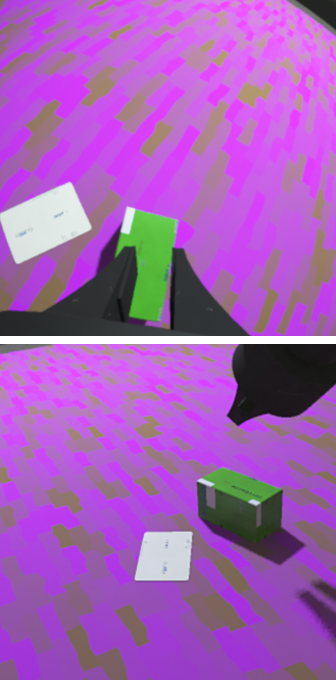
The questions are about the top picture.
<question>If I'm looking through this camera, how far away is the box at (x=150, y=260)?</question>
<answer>~182 millimeters</answer>
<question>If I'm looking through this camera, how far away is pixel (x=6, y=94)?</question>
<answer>~265 millimeters</answer>
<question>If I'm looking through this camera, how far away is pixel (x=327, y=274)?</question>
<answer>~261 millimeters</answer>
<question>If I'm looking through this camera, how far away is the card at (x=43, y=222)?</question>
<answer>~216 millimeters</answer>
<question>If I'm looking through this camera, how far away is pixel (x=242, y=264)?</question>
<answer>~245 millimeters</answer>
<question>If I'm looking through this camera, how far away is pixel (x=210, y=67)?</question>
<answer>~369 millimeters</answer>
